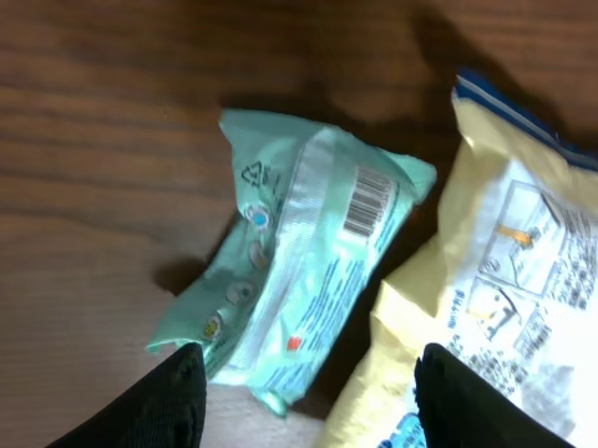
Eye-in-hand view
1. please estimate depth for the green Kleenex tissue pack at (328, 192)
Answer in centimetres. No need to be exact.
14 centimetres
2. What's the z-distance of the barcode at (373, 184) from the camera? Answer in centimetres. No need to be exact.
14 centimetres
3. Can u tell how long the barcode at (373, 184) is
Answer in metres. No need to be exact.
0.02 metres
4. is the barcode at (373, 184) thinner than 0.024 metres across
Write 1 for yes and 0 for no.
1
